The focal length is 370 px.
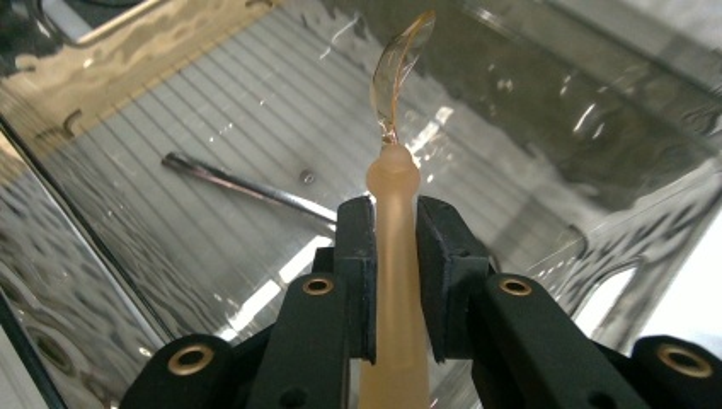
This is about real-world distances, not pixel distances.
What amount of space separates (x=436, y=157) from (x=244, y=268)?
114 mm

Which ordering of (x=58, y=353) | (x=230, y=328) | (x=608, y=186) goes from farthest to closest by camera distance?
1. (x=608, y=186)
2. (x=230, y=328)
3. (x=58, y=353)

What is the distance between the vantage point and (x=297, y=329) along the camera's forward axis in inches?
2.33

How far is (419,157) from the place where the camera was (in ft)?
0.66

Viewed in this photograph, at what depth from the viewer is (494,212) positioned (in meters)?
0.19

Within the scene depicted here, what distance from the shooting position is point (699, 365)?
54 millimetres

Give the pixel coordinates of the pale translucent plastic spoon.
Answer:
(395, 256)

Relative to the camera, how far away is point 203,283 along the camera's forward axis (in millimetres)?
173

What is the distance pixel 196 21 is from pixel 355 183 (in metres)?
0.14

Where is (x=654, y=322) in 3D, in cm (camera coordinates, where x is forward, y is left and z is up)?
(16.8, -13.4, -5.4)

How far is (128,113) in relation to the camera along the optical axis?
0.21 metres

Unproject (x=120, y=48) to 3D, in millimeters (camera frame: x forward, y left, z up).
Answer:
(205, 135, 87)

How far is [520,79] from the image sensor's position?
19.2 centimetres

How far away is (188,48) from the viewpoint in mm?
228

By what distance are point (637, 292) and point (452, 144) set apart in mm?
113

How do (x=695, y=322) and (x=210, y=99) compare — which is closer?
(x=695, y=322)

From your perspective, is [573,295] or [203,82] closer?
[573,295]

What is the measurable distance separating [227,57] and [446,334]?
216mm
